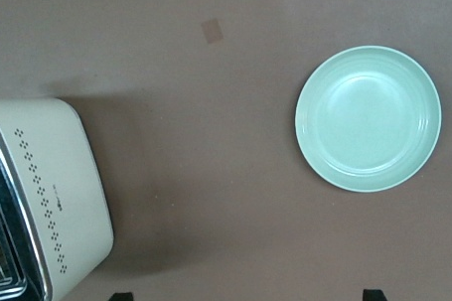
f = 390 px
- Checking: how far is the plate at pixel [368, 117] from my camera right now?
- roughly 54.2 centimetres
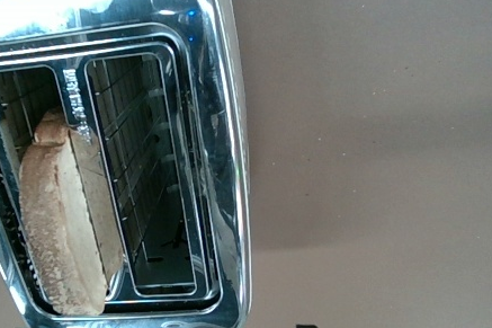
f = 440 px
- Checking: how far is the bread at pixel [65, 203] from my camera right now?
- roughly 20.2 centimetres
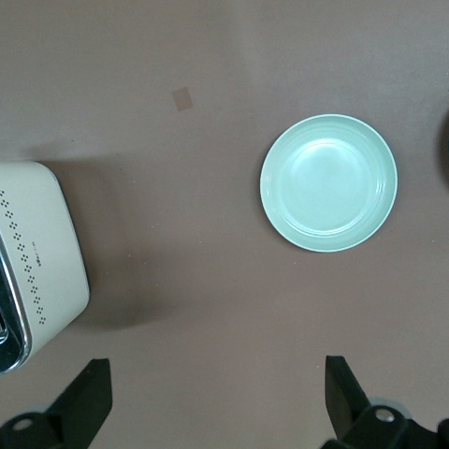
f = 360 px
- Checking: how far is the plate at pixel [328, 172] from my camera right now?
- roughly 54.0 centimetres
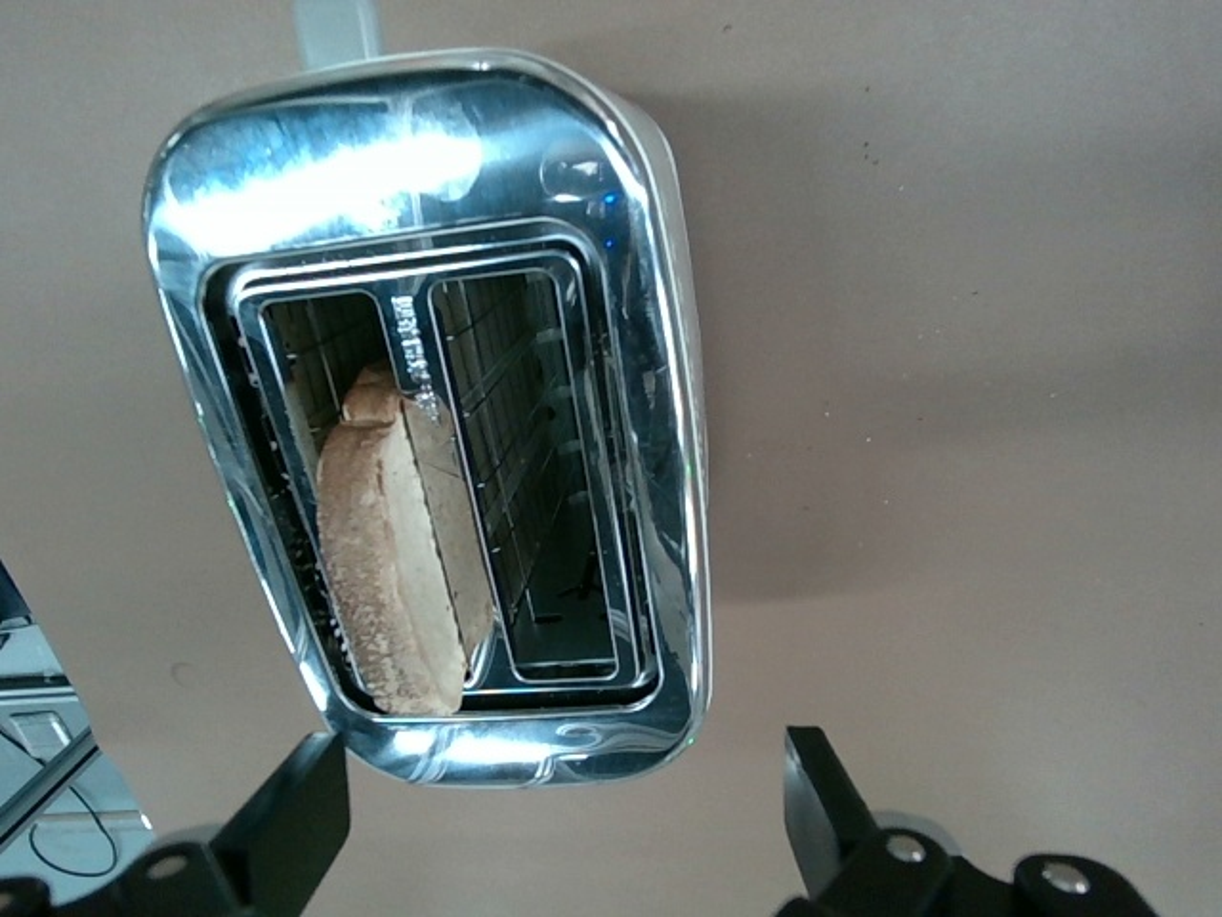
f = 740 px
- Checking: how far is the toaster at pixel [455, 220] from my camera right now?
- roughly 19.5 centimetres
